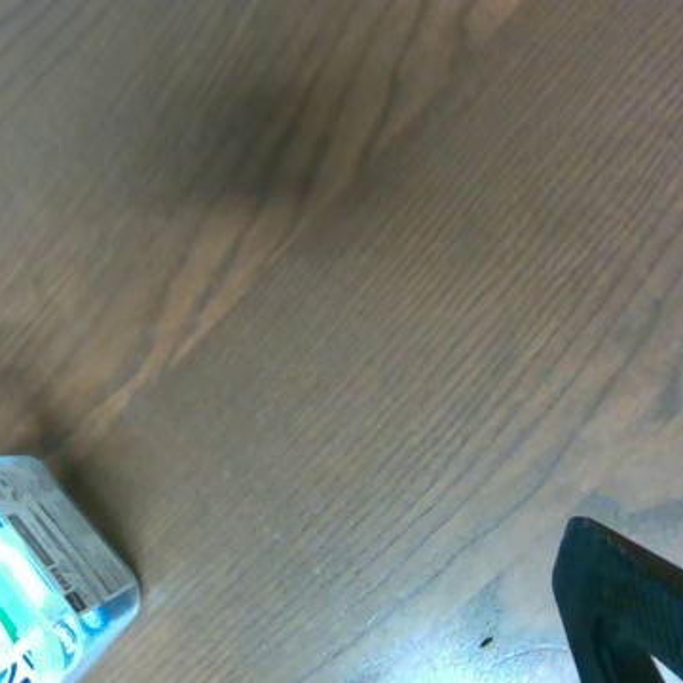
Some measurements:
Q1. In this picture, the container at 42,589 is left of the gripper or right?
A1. left

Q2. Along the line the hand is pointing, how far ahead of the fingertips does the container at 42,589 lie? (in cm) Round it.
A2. 13

